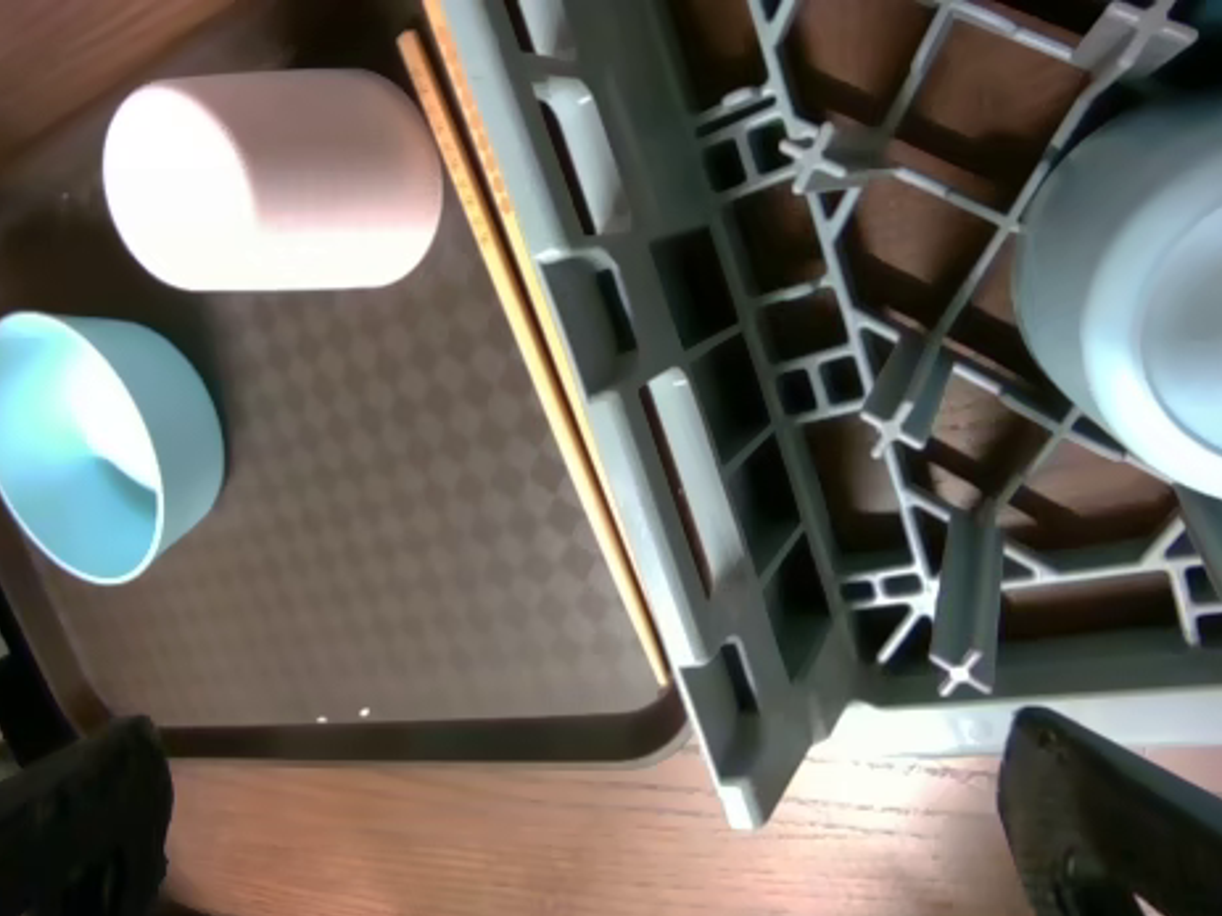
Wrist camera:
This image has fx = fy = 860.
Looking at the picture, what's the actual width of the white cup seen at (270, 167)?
6.3 centimetres.
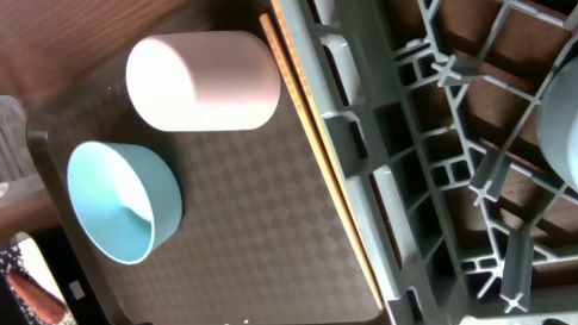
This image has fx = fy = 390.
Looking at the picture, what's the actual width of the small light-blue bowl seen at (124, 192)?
11.4 centimetres.
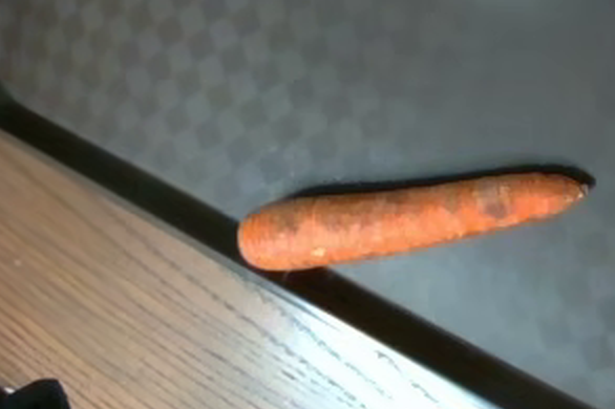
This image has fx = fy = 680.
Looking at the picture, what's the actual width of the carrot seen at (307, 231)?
2.2 centimetres.
